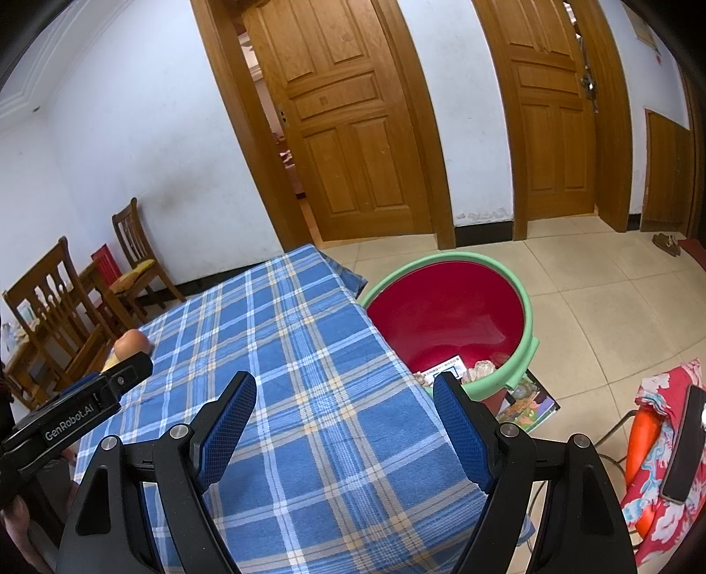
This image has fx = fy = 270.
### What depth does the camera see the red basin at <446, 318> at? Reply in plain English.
Its depth is about 0.47 metres.

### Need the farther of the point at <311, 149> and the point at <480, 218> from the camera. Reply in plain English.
The point at <311, 149> is the more distant one.

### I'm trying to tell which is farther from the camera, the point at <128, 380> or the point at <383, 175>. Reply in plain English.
The point at <383, 175> is further away.

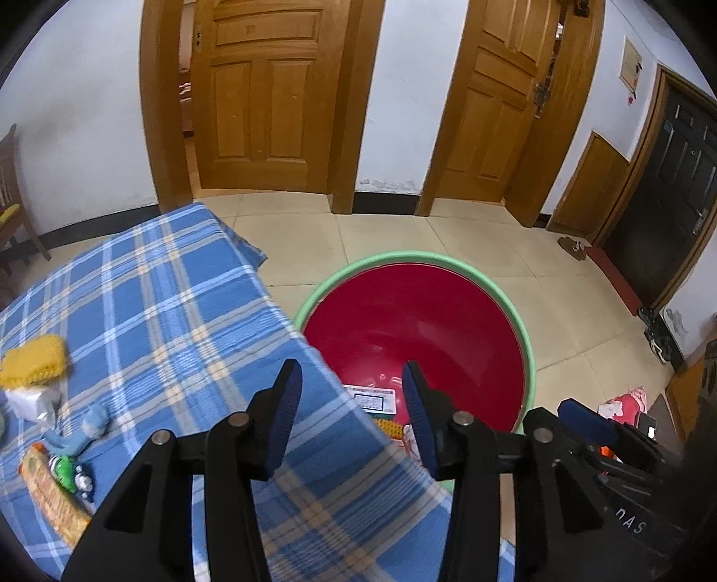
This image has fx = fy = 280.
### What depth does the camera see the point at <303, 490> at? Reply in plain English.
Its depth is about 0.13 metres.

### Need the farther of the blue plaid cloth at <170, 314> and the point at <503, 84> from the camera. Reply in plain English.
The point at <503, 84> is the more distant one.

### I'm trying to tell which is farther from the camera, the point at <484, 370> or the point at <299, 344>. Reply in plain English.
The point at <484, 370> is further away.

